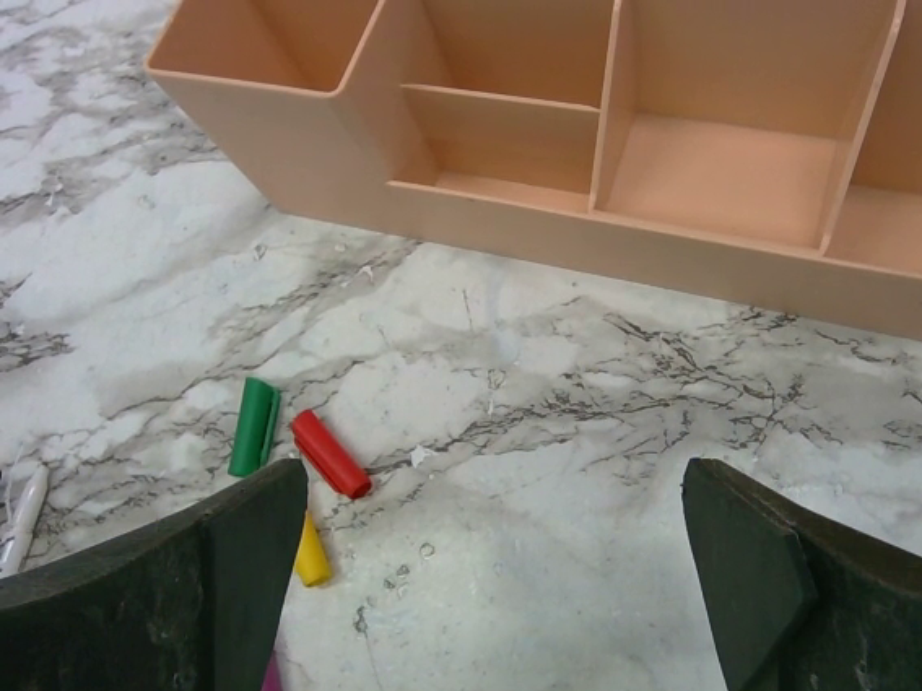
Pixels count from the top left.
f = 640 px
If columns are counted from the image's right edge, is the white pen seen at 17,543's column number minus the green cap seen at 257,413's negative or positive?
positive
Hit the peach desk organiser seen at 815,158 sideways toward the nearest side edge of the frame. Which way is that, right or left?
right
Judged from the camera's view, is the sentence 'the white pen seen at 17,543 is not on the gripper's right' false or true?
true
